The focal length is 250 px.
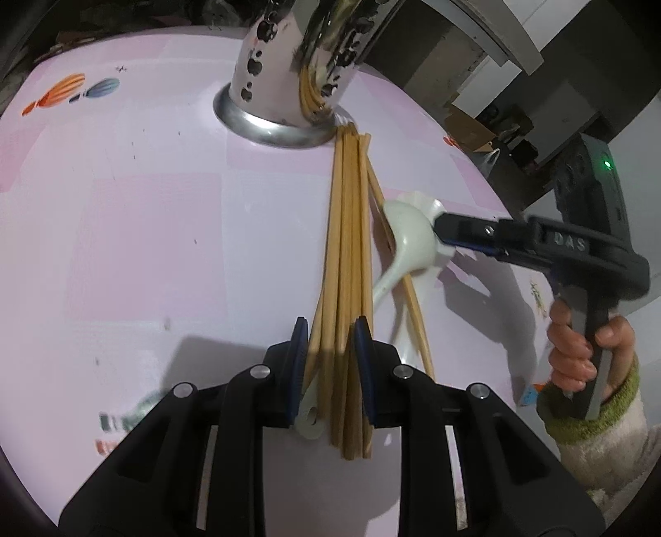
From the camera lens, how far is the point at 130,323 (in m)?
0.089

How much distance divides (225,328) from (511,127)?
15.642ft

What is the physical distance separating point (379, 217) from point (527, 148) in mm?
4626

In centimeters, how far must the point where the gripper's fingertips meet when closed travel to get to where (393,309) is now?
4.9

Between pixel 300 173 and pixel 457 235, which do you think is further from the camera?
pixel 300 173

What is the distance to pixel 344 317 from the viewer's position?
13.4cm

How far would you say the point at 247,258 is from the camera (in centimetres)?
13.3

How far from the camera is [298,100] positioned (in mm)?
155

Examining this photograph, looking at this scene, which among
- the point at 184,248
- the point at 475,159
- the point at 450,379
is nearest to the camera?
the point at 184,248

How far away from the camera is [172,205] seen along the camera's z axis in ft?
0.410

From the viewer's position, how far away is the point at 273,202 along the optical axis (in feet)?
0.513

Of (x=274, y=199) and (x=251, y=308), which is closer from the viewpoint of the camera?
(x=251, y=308)

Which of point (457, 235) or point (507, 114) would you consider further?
point (507, 114)

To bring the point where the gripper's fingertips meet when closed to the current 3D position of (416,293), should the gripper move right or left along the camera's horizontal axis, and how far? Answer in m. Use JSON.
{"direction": "right", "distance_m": 0.059}

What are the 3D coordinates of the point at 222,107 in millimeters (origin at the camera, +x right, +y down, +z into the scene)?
(-92, -129, 168)

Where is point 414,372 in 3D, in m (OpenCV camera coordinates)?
(0.028, 0.037, 0.076)

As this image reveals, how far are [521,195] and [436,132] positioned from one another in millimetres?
2859

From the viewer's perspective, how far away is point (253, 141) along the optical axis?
0.172m

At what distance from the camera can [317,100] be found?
0.160m

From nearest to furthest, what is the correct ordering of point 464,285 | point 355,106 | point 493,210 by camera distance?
point 464,285 < point 355,106 < point 493,210

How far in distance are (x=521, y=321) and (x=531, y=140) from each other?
465.5 cm

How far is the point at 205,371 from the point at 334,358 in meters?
0.064

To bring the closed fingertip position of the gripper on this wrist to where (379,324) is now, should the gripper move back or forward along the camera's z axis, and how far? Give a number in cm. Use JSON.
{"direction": "forward", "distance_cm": 2.0}

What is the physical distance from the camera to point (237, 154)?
0.161 meters

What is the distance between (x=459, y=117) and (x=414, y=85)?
44.6cm

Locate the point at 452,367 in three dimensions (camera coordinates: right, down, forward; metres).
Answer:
(0.086, 0.076, 0.157)

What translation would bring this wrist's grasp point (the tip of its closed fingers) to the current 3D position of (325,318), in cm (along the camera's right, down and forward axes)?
(-0.3, -0.5, 0.1)
